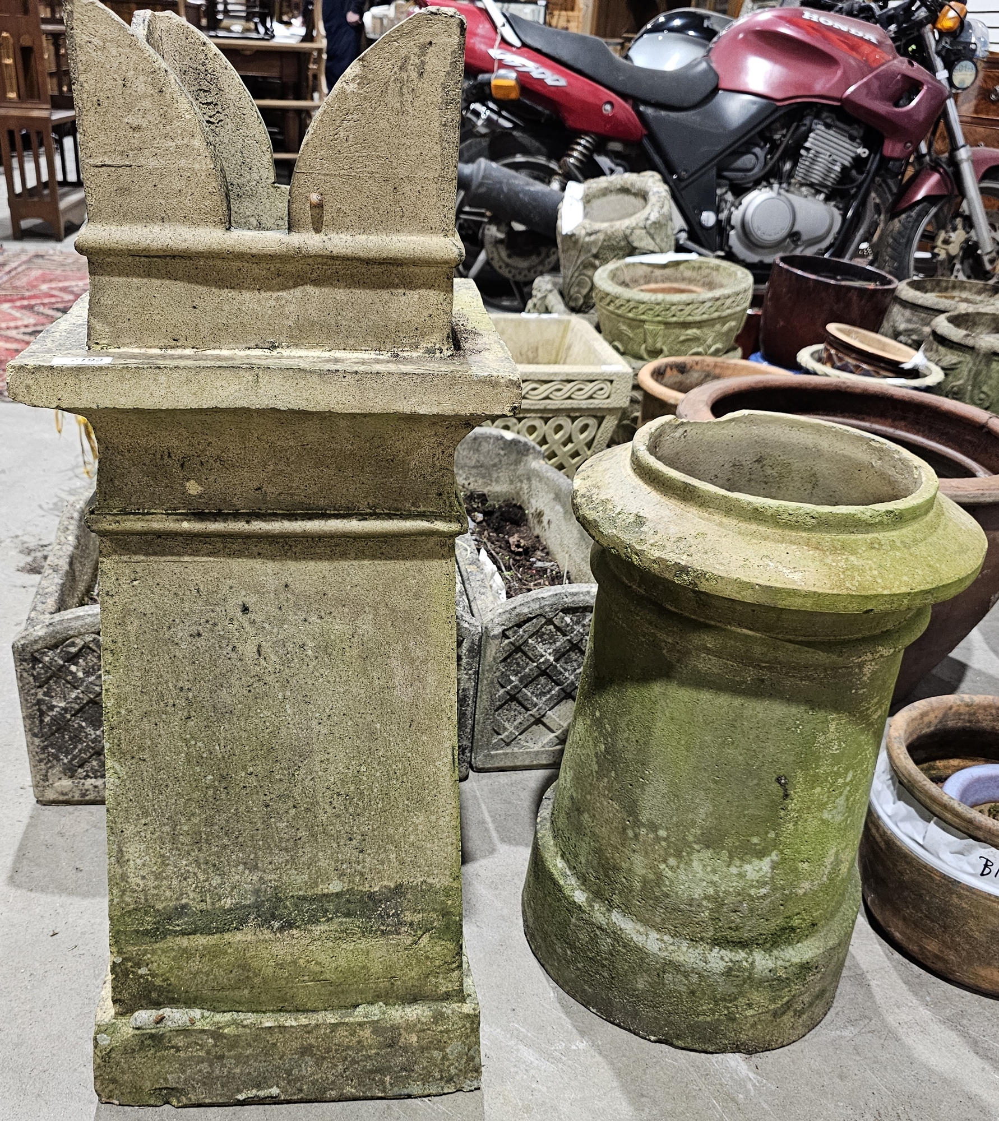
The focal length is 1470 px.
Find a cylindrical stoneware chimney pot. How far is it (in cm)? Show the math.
Pixel: (734, 721)
Endpoints: (658, 1034), (801, 420)
Size in the image = √((801 - 658)² + (1034 - 420)²) = 630 px
True size ≈ 68.7 cm
Depth = focal length · true size / size in the image = 1470 · 68.7 / 630 = 160.3 cm
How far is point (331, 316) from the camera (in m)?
1.426
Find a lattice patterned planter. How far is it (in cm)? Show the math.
Pixel: (526, 620)
Endpoints: (519, 438), (529, 764)
Size in the image = √((529 - 519)² + (764 - 438)²) = 326 px
True size ≈ 43.1 cm
Depth = focal length · true size / size in the image = 1470 · 43.1 / 326 = 194.3 cm
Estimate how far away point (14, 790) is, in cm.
187.3
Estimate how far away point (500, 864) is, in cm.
183.9
